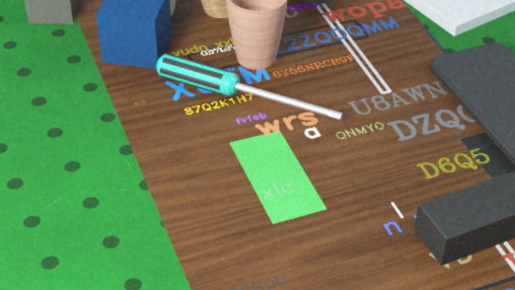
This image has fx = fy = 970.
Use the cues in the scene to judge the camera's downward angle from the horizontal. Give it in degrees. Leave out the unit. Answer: 41
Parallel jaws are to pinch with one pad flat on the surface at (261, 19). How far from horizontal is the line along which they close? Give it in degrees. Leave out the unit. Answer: 5
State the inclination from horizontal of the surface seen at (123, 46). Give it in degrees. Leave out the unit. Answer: 90
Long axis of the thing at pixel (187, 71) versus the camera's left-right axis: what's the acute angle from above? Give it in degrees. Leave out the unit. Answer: 25
